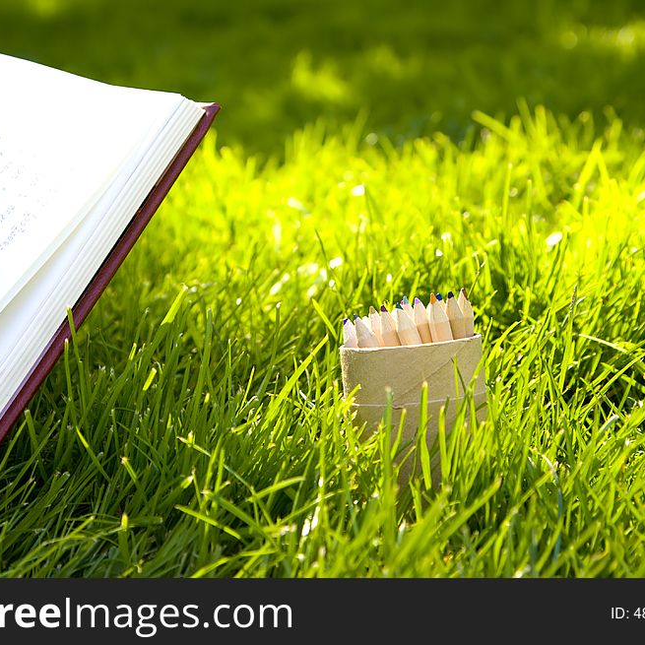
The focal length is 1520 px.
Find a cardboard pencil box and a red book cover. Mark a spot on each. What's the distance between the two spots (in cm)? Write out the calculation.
Cardboard pencil box: at (407, 387), depth ≈ 55.5 cm
Red book cover: at (84, 304), depth ≈ 57.2 cm
Difference across the image ≈ 12.4 cm
Depth difference = 57.2 − 55.5 = 1.7 cm
Distance = √(difference across the image² + depth difference²) = √(12.4² + 1.7²) = 12.5 cm
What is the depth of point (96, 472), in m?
0.580
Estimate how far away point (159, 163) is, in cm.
58.7
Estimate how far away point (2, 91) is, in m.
0.617
